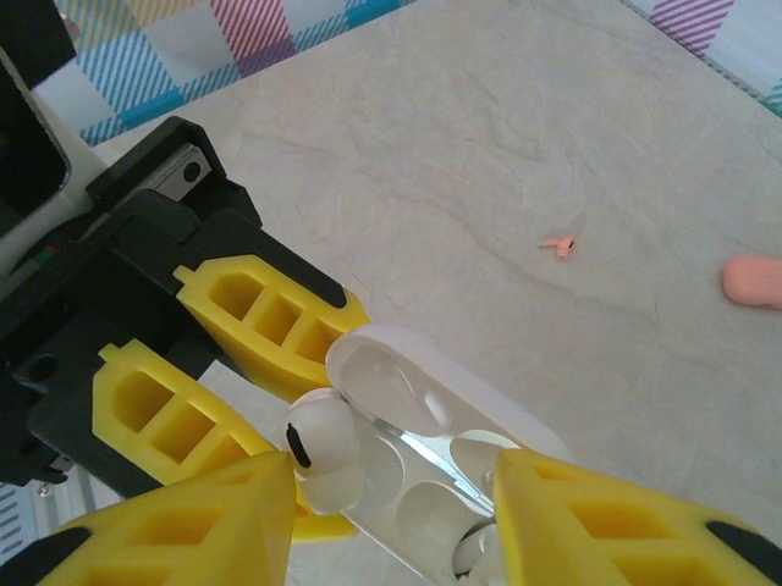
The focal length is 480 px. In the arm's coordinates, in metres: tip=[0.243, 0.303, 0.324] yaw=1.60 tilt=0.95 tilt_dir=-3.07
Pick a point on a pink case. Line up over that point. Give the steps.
Pink case: at (756, 278)
Going straight down, the gripper lands at: (395, 480)
Offset right in the image ~ 0.298 m
Offset up in the image ~ 0.188 m
Image right, in the arm's axes = (cos(yaw), sin(yaw)) = (cos(1.60), sin(1.60)) = (-0.029, 1.000)
Image up, in the arm's axes = (-sin(yaw), cos(yaw)) = (-1.000, -0.029)
Move = offset right * image right + offset up * image up = 0.298 * (-0.029, 1.000) + 0.188 * (-1.000, -0.029) = (-0.197, 0.293) m
Goal = tip + move = (0.243, 0.303) + (-0.197, 0.293) = (0.046, 0.596) m
Distance to move = sqrt((-0.197)**2 + 0.293**2) = 0.353 m
Lined up already (within 0.02 m)? 0.353 >= 0.02, so no
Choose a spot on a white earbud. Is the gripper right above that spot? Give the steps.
White earbud: at (324, 446)
Going straight down, the gripper lands at: (395, 480)
Offset right in the image ~ -0.014 m
Offset up in the image ~ 0.005 m
Image right, in the arm's axes = (cos(yaw), sin(yaw)) = (cos(1.60), sin(1.60)) = (-0.029, 1.000)
Image up, in the arm's axes = (-sin(yaw), cos(yaw)) = (-1.000, -0.029)
Move = offset right * image right + offset up * image up = -0.014 * (-0.029, 1.000) + 0.005 * (-1.000, -0.029) = (-0.005, -0.014) m
Goal = tip + move = (0.243, 0.303) + (-0.005, -0.014) = (0.238, 0.289) m
Distance to move = sqrt((-0.005)**2 + (-0.014)**2) = 0.015 m
Lined up (within 0.02 m)? 0.015 < 0.02, so yes
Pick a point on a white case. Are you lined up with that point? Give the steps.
White case: at (489, 396)
Going straight down, the gripper lands at: (395, 480)
Offset right in the image ~ 0.018 m
Offset up in the image ~ 0.013 m
Image right, in the arm's axes = (cos(yaw), sin(yaw)) = (cos(1.60), sin(1.60)) = (-0.029, 1.000)
Image up, in the arm's axes = (-sin(yaw), cos(yaw)) = (-1.000, -0.029)
Move = offset right * image right + offset up * image up = 0.018 * (-0.029, 1.000) + 0.013 * (-1.000, -0.029) = (-0.014, 0.018) m
Goal = tip + move = (0.243, 0.303) + (-0.014, 0.018) = (0.229, 0.321) m
Distance to move = sqrt((-0.014)**2 + 0.018**2) = 0.023 m
Lined up (within 0.02 m)? 0.023 >= 0.02, so no
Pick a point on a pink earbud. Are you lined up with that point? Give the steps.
Pink earbud: at (561, 244)
Going straight down, the gripper lands at: (395, 480)
Offset right in the image ~ 0.144 m
Offset up in the image ~ 0.239 m
Image right, in the arm's axes = (cos(yaw), sin(yaw)) = (cos(1.60), sin(1.60)) = (-0.029, 1.000)
Image up, in the arm's axes = (-sin(yaw), cos(yaw)) = (-1.000, -0.029)
Move = offset right * image right + offset up * image up = 0.144 * (-0.029, 1.000) + 0.239 * (-1.000, -0.029) = (-0.243, 0.137) m
Goal = tip + move = (0.243, 0.303) + (-0.243, 0.137) = (0.000, 0.440) m
Distance to move = sqrt((-0.243)**2 + 0.137**2) = 0.279 m
Lined up (within 0.02 m)? 0.279 >= 0.02, so no
